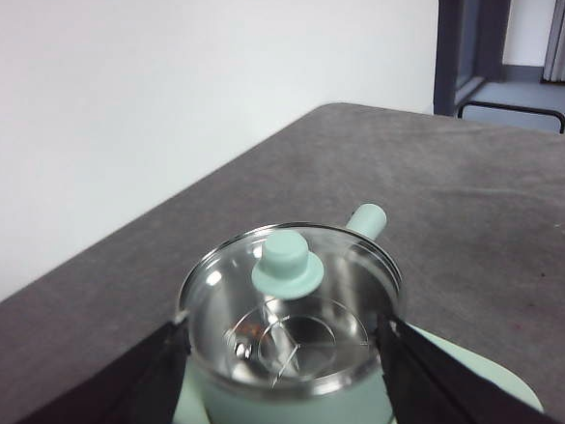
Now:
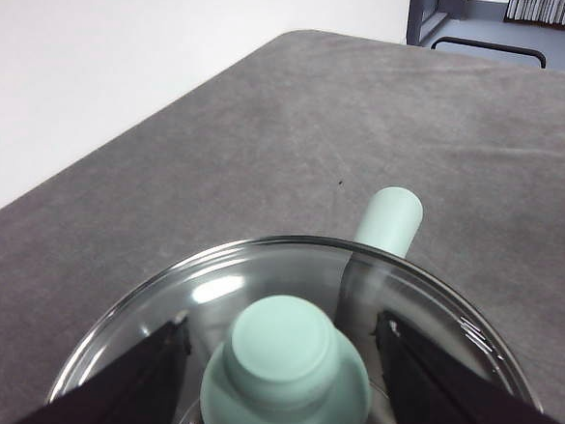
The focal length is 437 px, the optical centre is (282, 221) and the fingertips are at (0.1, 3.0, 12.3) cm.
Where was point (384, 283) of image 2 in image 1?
[350, 247]
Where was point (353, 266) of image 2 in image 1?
[334, 239]
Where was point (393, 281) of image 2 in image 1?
[356, 246]
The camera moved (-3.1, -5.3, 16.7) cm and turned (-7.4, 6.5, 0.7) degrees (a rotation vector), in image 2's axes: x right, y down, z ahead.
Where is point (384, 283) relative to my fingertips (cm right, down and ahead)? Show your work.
Match in image 1: (350, 247)
Lens distortion: small
Corrected for the turn = (350, 247) rotated by (7.4, -6.5, -0.7) degrees = (300, 190)
Parallax in y = 190 - 283 = -93 px
Pixels from centre = 190 - 221 = -31 px
Depth = (focal length * move down - pixels from centre * move ahead) / parallax = (437 * (-5.3) - (-31) * 16.7) / (-93) = (-2316.1 - (-517.7)) / (-93) = -1798.4 / (-93) = 19.3 cm
Right of the camera = (x - centre x) * depth / focal length = (384 - 282) * 19.3 / 437 = 4.5 cm
Down from the camera = (y - centre y) * depth / focal length = (283 - 221) * 19.3 / 437 = 2.7 cm
From the fingertips = (right, down, depth) - fingertips = (4.5, 2.7, 19.3) - (0.1, 3.0, 12.3) = (4.4, -0.3, 7.0) cm
Between the fingers? no
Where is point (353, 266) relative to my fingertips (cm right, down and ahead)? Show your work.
Match in image 1: (334, 239)
Lens distortion: small
Corrected for the turn = (334, 239) rotated by (7.4, -6.5, -0.7) degrees = (284, 182)
Parallax in y = 182 - 266 = -84 px
Pixels from centre = 182 - 221 = -39 px
Depth = (focal length * move down - pixels from centre * move ahead) / parallax = (437 * (-5.3) - (-39) * 16.7) / (-84) = (-2316.1 - (-651.3)) / (-84) = -1664.8 / (-84) = 19.8 cm
Right of the camera = (x - centre x) * depth / focal length = (353 - 282) * 19.8 / 437 = 3.2 cm
Down from the camera = (y - centre y) * depth / focal length = (266 - 221) * 19.8 / 437 = 2.0 cm
From the fingertips = (right, down, depth) - fingertips = (3.2, 2.0, 19.8) - (0.1, 3.0, 12.3) = (3.1, -1.0, 7.5) cm
Between the fingers? no
